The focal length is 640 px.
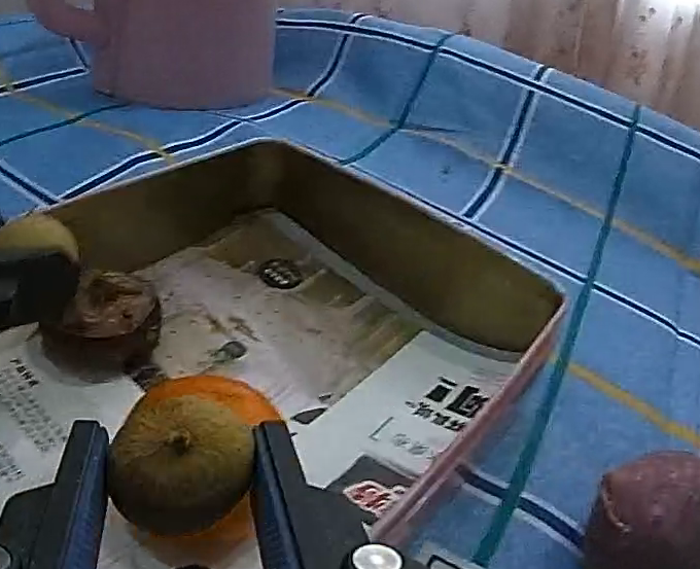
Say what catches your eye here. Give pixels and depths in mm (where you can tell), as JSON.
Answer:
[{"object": "orange", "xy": [218, 391]}, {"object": "dark brown fruit", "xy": [104, 313], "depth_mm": 193}, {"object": "tray", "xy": [424, 207]}, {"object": "purple fruit", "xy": [659, 530], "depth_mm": 149}]

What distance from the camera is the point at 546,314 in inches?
8.81

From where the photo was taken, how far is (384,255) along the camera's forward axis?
26.7 cm

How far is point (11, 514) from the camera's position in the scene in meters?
0.079

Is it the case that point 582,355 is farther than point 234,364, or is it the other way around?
point 582,355

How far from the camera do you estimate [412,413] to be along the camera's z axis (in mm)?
214

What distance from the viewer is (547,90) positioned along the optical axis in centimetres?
41.9

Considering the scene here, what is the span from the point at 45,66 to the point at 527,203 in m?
0.354

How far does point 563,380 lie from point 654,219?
0.600 ft

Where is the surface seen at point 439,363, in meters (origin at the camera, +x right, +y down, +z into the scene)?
(0.035, 0.030, 0.239)

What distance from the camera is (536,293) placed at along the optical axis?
225 millimetres

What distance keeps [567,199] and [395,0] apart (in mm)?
915

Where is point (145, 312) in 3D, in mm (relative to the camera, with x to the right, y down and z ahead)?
(-67, 9, 200)

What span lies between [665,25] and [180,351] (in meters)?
1.780

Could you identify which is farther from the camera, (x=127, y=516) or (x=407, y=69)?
(x=407, y=69)

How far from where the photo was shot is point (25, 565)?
6.9cm

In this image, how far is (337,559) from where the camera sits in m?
0.080

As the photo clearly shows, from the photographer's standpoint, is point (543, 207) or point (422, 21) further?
point (422, 21)
